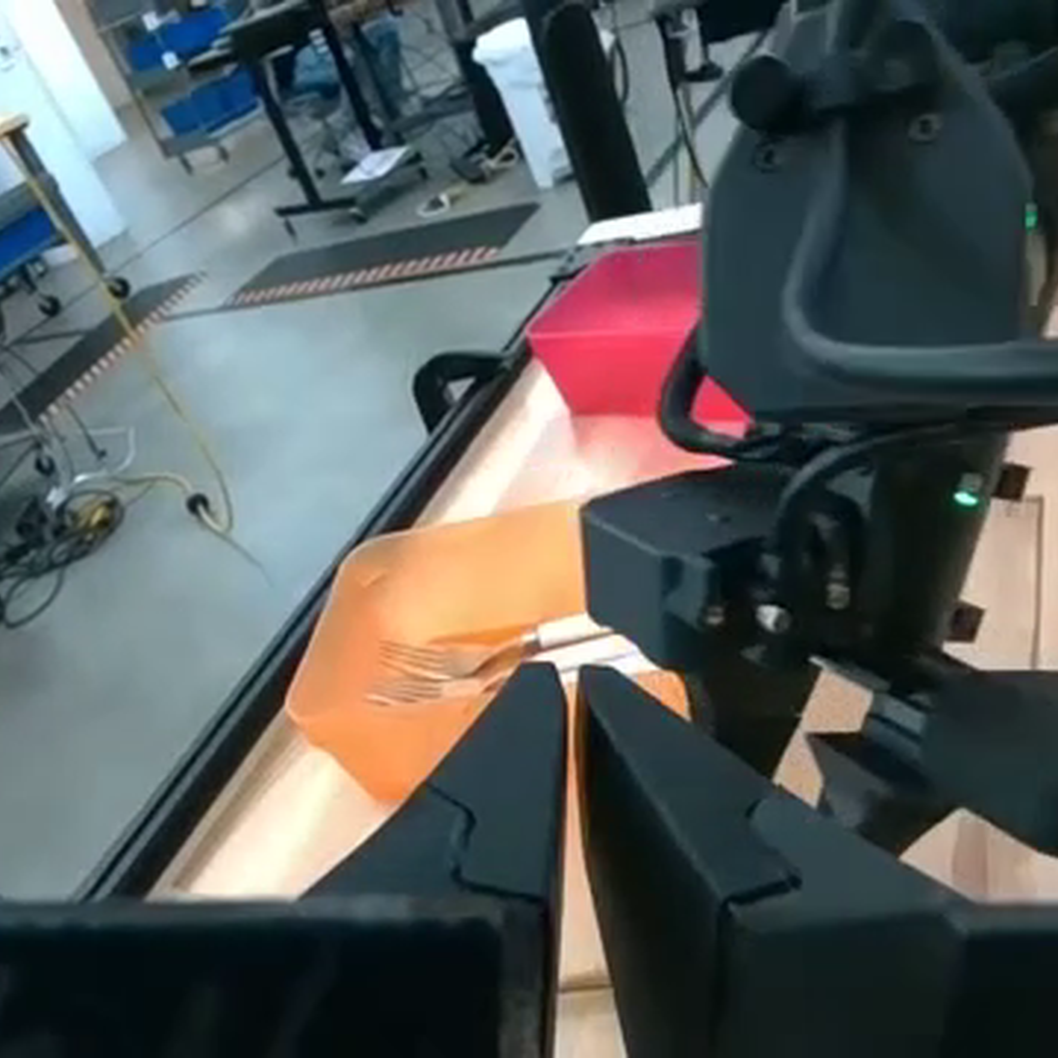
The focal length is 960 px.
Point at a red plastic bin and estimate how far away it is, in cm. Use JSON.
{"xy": [595, 354], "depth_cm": 61.5}
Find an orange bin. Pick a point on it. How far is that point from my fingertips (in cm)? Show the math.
Where the fingertips would meet: pixel (569, 704), depth: about 11.0 cm
Orange bin: pixel (462, 583), depth: about 50.7 cm
Forward = object depth - fingertip depth = 50.7 - 11.0 = 39.7 cm
Right of the fingertips: about -2.0 cm
Down from the fingertips: about 0.5 cm
Distance = sqrt(forward^2 + right^2 + down^2) = sqrt(39.7^2 + (-2.0)^2 + 0.5^2) = 39.8 cm
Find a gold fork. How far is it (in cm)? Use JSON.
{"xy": [430, 662], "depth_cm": 50.2}
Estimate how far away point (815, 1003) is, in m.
0.048
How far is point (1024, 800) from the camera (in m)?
0.188
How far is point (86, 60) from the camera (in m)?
5.767
